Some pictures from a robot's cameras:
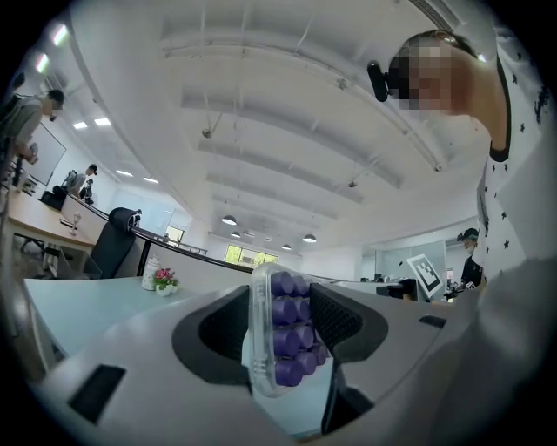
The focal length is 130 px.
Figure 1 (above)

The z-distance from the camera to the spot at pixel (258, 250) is 6.19 m.
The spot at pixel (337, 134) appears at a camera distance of 2.23 m.
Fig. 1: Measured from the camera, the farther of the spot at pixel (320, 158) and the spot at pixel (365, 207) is the spot at pixel (365, 207).
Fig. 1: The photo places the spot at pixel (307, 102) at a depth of 1.76 m.
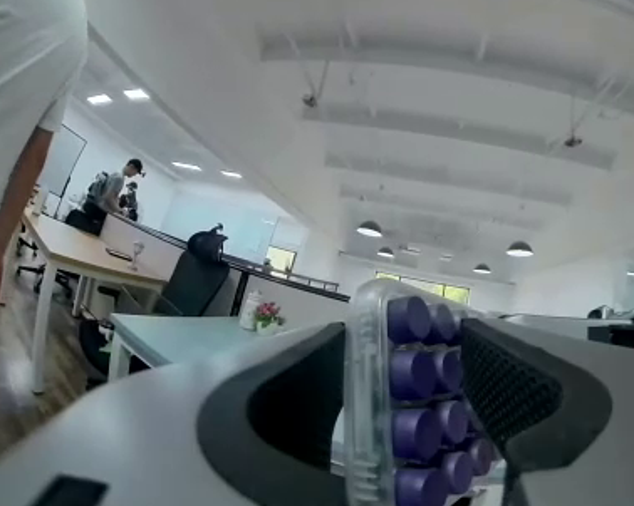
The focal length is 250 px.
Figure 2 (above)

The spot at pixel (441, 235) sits 5.93 m from the camera.
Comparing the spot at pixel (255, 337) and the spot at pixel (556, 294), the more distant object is the spot at pixel (556, 294).
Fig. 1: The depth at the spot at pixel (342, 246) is 4.67 m.
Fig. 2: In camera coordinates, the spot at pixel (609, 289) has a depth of 2.35 m.
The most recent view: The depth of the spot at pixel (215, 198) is 6.34 m.
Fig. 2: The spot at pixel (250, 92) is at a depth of 3.09 m.
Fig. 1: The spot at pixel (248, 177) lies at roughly 4.28 m from the camera.
